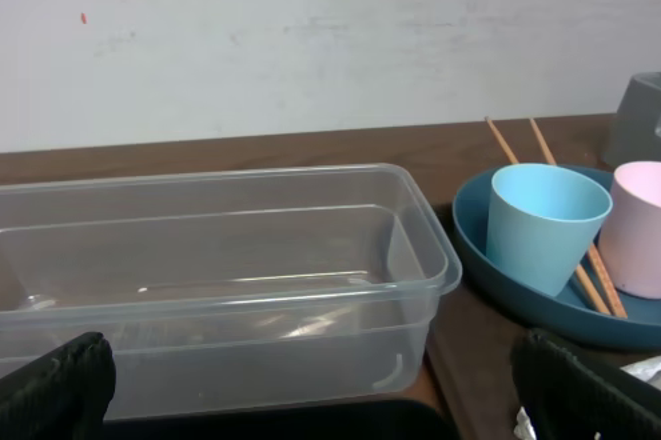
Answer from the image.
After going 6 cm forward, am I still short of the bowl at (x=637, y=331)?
yep

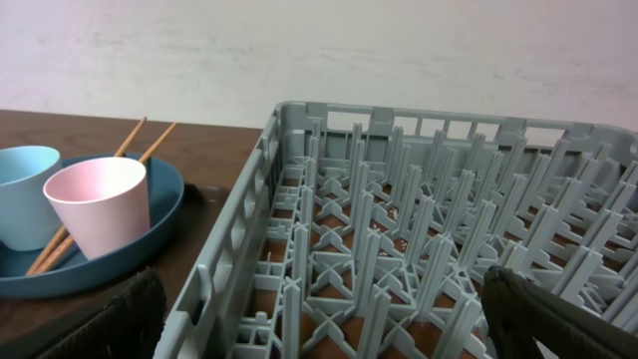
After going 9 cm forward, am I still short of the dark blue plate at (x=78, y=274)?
yep

